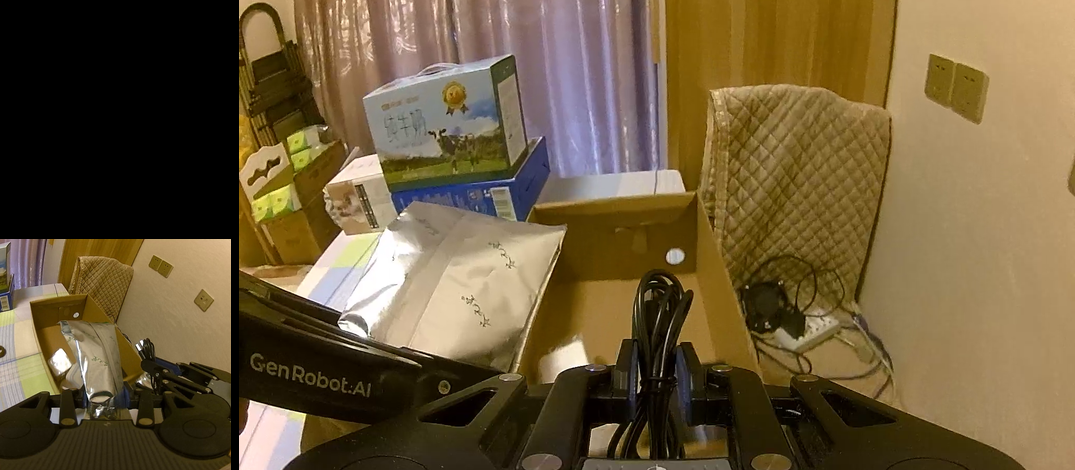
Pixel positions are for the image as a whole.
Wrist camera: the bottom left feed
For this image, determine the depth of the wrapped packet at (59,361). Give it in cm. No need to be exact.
around 35 cm
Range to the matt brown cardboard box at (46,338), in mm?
around 415 mm
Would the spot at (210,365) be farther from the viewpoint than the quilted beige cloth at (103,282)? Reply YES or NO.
NO
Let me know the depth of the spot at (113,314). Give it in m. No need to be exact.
around 1.00 m
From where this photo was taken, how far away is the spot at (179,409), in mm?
around 69 mm
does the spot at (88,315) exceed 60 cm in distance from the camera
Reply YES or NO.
NO
